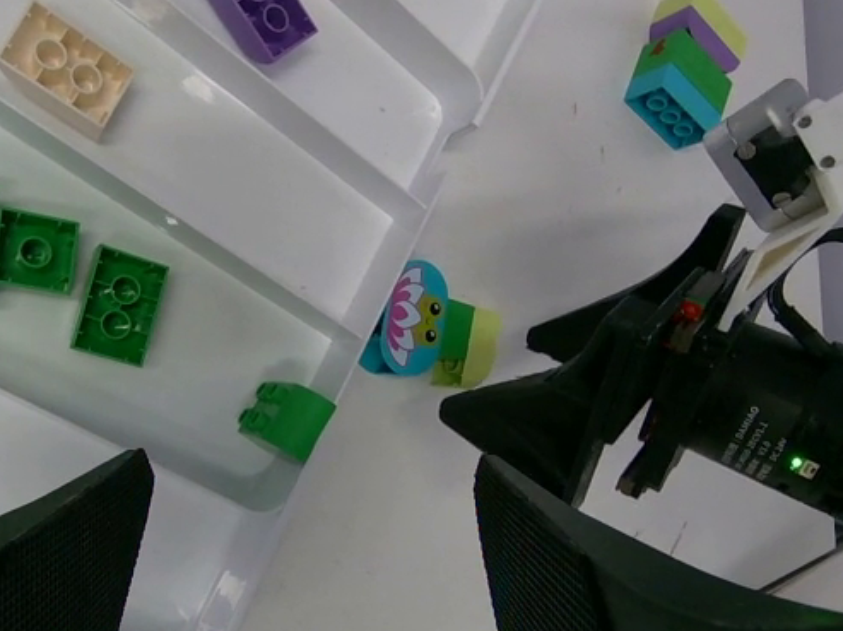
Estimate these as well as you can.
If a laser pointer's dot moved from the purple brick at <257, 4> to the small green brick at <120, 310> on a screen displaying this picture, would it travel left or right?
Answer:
Left.
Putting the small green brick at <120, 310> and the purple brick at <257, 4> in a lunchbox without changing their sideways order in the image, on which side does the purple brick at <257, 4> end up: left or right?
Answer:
Right.
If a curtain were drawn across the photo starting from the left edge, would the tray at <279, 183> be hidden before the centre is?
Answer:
Yes.
